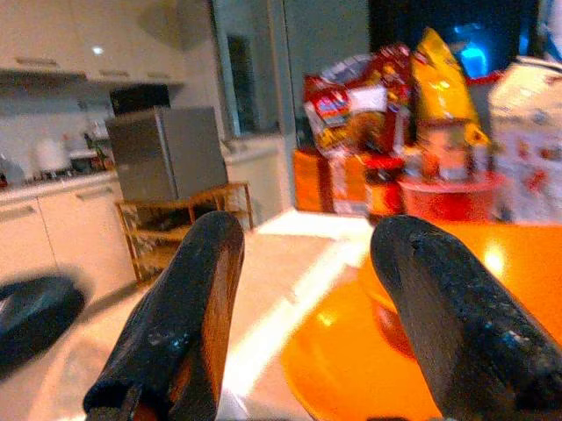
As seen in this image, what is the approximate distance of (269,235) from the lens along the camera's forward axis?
67.9 centimetres

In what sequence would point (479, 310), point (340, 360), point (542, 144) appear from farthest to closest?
point (542, 144), point (340, 360), point (479, 310)

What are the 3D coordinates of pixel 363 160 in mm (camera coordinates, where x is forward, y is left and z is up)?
(586, -134, 75)

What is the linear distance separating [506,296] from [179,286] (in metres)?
0.058

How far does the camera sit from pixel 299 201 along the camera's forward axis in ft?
2.293

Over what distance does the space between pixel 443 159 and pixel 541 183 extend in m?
0.109

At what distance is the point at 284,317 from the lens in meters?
0.396

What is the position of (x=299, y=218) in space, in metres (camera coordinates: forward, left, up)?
(0.705, -0.035, -0.025)

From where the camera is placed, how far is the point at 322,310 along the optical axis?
30.2cm

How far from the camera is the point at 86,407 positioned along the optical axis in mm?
58

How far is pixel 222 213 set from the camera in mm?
97

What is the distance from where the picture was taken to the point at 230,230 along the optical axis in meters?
0.090

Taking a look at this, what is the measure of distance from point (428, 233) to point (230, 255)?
4.6cm

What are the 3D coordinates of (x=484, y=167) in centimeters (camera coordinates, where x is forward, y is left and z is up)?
(44.4, -25.4, 4.8)

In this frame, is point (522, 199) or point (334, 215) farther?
point (334, 215)

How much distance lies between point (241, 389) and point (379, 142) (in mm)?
431

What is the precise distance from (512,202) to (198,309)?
456 millimetres

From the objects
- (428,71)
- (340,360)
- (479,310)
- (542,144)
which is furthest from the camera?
(428,71)

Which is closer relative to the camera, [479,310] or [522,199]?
[479,310]

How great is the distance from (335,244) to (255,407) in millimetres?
341

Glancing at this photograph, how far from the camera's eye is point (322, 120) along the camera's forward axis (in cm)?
64.2

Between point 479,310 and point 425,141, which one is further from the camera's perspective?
point 425,141

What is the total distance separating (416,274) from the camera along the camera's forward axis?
0.075 meters
